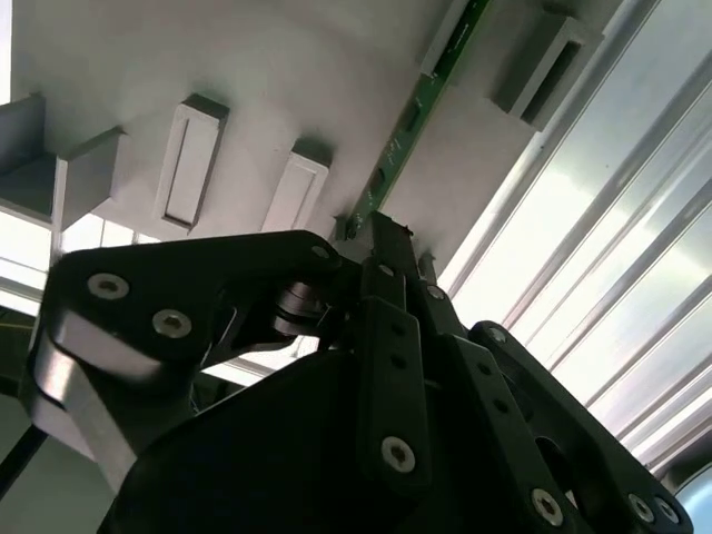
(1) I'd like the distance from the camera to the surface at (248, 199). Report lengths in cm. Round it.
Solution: 20cm
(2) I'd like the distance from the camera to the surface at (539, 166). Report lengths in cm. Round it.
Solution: 20cm
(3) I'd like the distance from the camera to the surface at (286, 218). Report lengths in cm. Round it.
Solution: 20cm
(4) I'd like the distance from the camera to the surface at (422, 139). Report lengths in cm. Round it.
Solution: 19cm
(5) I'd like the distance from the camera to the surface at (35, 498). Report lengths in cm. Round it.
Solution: 129cm
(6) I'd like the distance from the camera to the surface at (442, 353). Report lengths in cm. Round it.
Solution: 10cm
